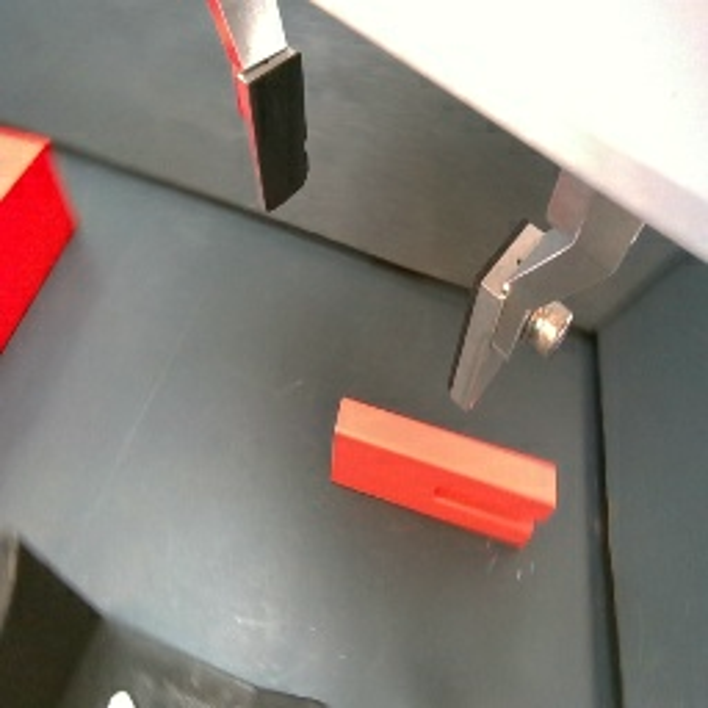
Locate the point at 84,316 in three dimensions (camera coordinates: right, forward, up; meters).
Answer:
(-0.161, 0.264, 0.017)

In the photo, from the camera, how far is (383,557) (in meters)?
0.211

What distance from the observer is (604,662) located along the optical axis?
0.196 meters

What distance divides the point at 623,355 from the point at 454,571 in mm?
146

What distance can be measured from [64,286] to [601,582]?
33.5cm

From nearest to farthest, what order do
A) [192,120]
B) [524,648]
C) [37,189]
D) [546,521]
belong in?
[524,648] < [546,521] < [37,189] < [192,120]

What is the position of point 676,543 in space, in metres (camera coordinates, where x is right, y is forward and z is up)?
(0.150, 0.194, -0.065)

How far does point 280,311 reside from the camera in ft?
0.912

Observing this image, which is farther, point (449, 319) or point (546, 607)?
point (449, 319)

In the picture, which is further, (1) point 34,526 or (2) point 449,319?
(2) point 449,319

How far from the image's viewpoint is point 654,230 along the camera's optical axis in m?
0.264

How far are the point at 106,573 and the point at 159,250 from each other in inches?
6.44

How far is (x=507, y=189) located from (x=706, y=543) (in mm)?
175

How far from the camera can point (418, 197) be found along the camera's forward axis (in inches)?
11.28

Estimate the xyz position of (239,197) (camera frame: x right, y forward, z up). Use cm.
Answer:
(-7.7, 31.0, 8.5)

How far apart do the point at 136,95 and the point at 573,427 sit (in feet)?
1.127

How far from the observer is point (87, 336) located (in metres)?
0.257

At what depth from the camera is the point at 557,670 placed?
19.3 centimetres

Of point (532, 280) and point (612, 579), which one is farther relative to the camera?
point (612, 579)

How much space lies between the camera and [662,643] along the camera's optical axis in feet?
0.592

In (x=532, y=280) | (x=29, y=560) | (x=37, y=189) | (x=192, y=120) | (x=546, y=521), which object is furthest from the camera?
(x=192, y=120)

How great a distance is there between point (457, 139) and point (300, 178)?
0.153 metres

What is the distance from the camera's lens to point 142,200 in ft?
1.040
